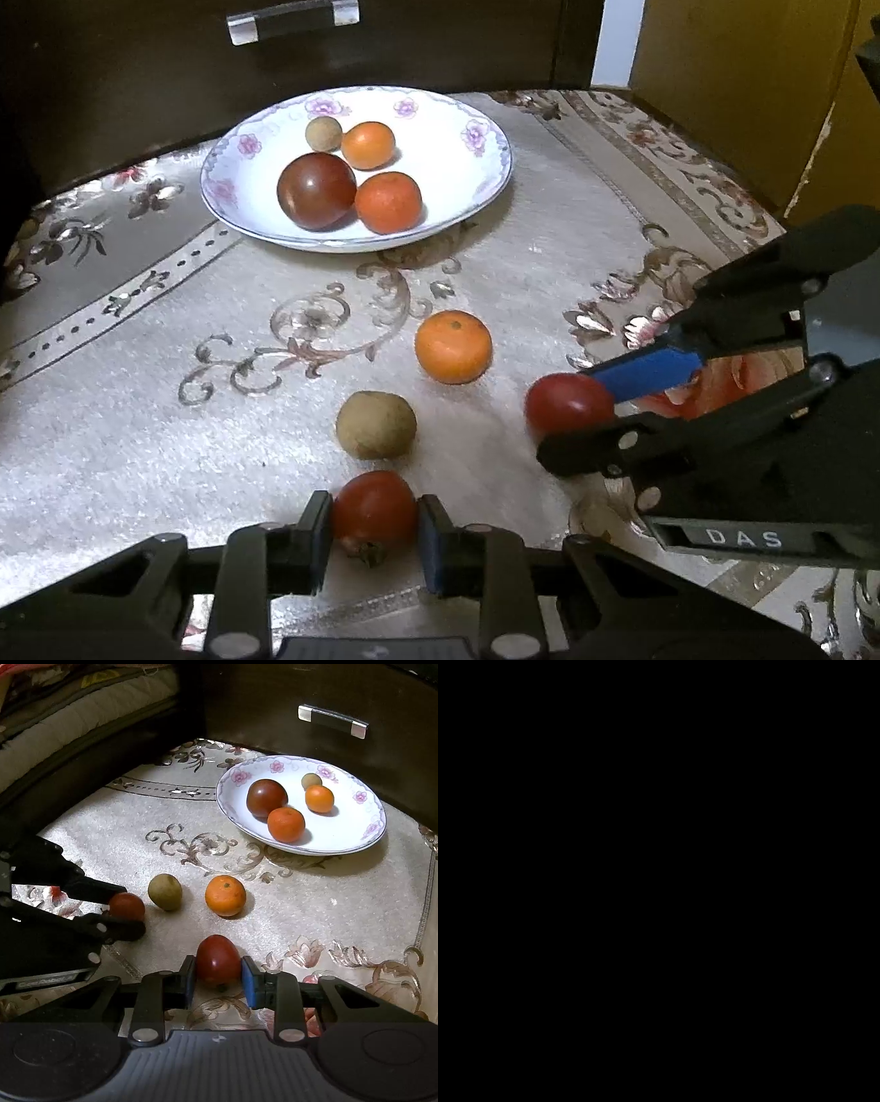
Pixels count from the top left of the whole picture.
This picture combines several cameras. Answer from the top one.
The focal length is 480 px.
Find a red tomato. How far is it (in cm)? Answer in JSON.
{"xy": [374, 511], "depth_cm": 13.9}
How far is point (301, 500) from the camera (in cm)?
17.3
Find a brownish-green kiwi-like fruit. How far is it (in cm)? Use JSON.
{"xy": [376, 424], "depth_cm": 16.9}
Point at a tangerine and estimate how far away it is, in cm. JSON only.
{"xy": [451, 347], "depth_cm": 18.4}
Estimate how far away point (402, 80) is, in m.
0.318
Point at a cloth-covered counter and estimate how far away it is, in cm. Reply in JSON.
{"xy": [114, 436], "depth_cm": 19.0}
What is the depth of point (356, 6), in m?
0.244
